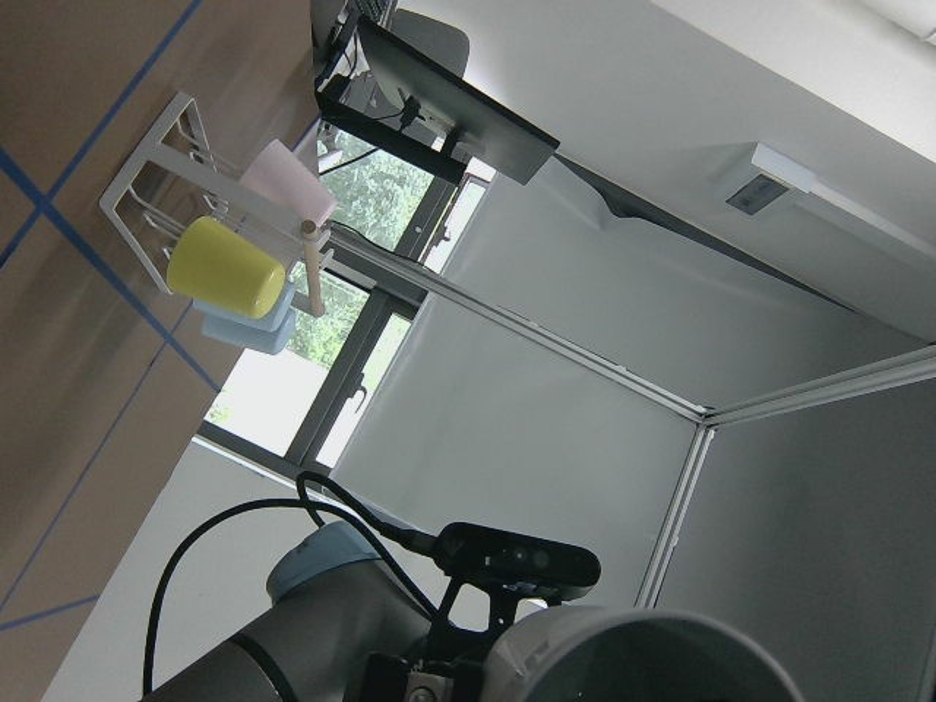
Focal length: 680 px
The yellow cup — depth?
Approx. 59.3 cm

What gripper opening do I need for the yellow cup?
Approx. 6.5 cm

